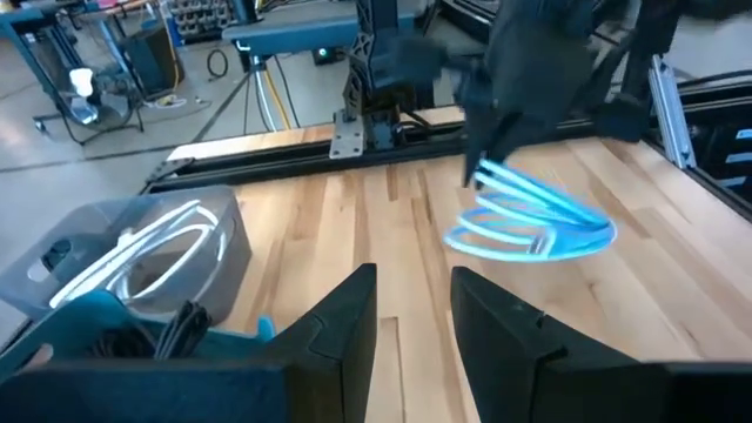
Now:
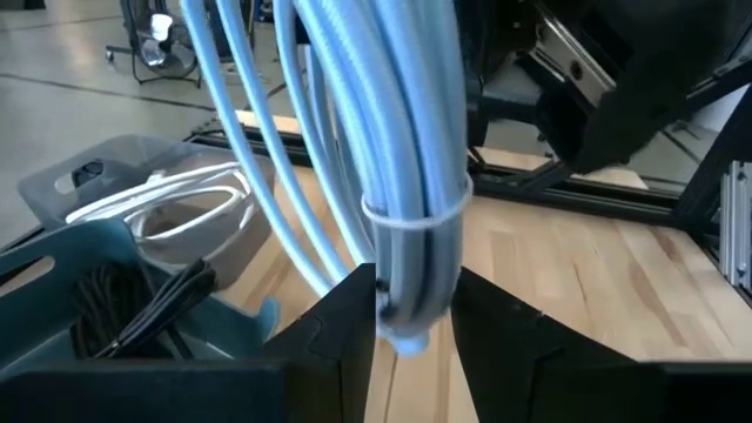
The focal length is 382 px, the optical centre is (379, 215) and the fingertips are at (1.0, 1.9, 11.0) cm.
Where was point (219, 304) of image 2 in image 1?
[219, 335]
